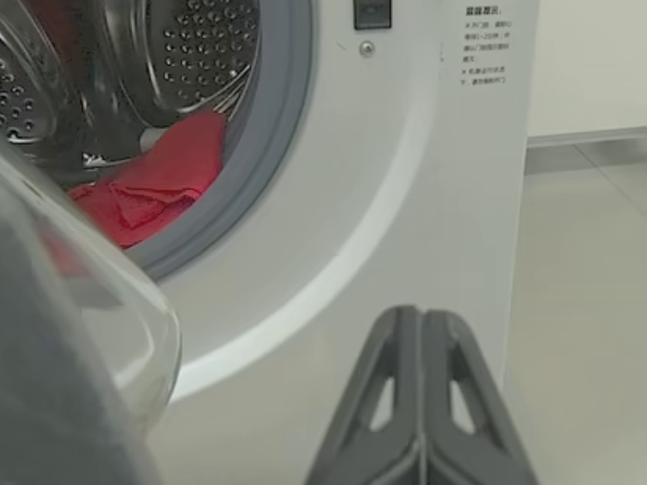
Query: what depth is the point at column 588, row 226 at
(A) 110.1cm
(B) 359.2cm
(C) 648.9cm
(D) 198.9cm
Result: (A) 110.1cm
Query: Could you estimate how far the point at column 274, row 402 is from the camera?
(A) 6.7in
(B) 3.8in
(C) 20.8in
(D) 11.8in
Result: (C) 20.8in
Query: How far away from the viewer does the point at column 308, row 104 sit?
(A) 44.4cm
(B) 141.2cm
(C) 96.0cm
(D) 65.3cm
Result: (A) 44.4cm
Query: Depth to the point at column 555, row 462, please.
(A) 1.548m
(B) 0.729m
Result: (B) 0.729m
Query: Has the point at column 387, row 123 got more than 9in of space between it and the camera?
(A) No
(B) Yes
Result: (B) Yes
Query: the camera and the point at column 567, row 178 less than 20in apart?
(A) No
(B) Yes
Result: (A) No
